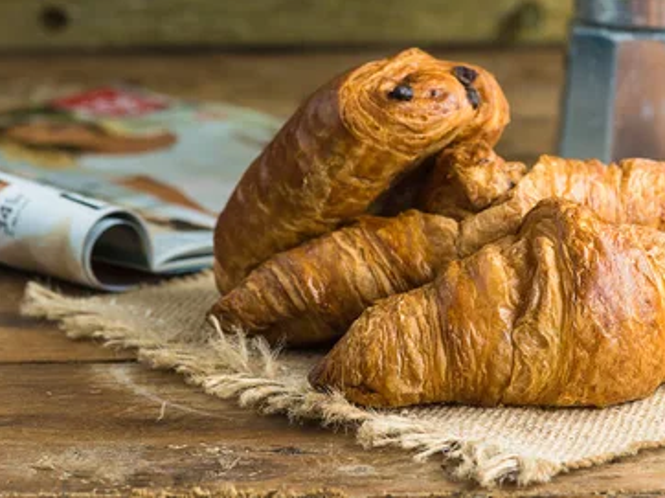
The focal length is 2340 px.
Along the camera's viewing axis, the golden baked croissant at (555,318) is 69.9 centimeters out.
Measured from the camera, the pain au chocolat is 73.2 centimeters away.
